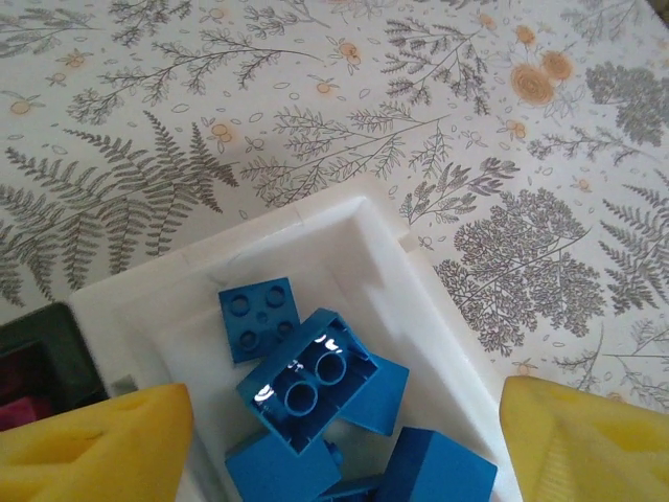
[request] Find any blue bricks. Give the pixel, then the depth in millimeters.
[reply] (308, 386), 157 millimeters
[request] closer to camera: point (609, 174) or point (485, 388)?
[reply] point (485, 388)
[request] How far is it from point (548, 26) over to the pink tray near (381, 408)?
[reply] I don't see any pink tray in this image.
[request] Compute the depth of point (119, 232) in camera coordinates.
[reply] approx. 214 millimeters
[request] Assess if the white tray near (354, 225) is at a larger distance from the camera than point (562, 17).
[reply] no
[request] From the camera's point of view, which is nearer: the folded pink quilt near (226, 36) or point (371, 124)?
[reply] There isn't a folded pink quilt in this view.
